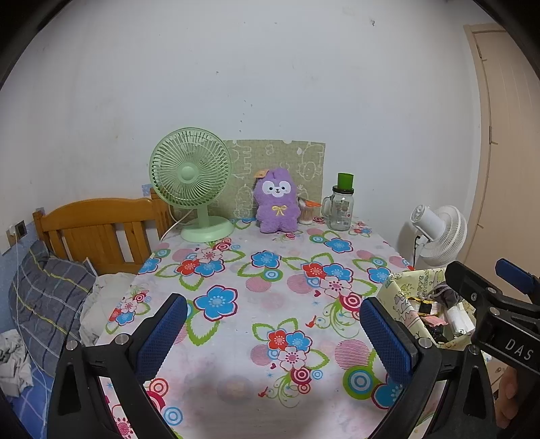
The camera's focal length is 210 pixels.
Question: To bring the green fan to the purple plush, is the motion to the right or to the left in the image?
Answer: Right.

Question: With fingers that open to 9 inches, is the purple plush narrow enough for the gripper to close around it? True or false?
Answer: True.

Question: Hey, in this wrist-cam shot, is the yellow patterned box seen at (413,285) down or up from the green fan?
Answer: Down.

Question: I need the image direction: is the yellow patterned box seen at (413,285) up or down from the purple plush in this shot?
Answer: Down.

Question: Which way must the green fan move to reach the yellow patterned box seen at (413,285), left or right?
Answer: Right.

Question: The purple plush doesn't move, so does the yellow patterned box seen at (413,285) have to travel farther from the camera or closer to the camera to get to it?
Answer: Farther.

